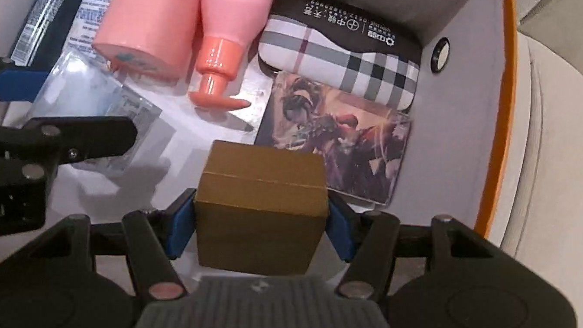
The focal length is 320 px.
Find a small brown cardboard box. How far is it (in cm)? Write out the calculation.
Position in the image: (261, 200)
Edges: (195, 200), (325, 219)
Span in pixels = sqrt((325 - 195)**2 + (219 - 200)**2) = 131 px
Actual span ~ 4.8 cm
Depth = focal length * actual span / span in pixels = 320 * 4.8 / 131 = 11.7 cm
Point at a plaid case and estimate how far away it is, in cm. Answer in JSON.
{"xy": [290, 46], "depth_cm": 19.8}
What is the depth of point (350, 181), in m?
0.187
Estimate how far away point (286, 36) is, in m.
0.198
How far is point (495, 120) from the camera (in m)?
0.103
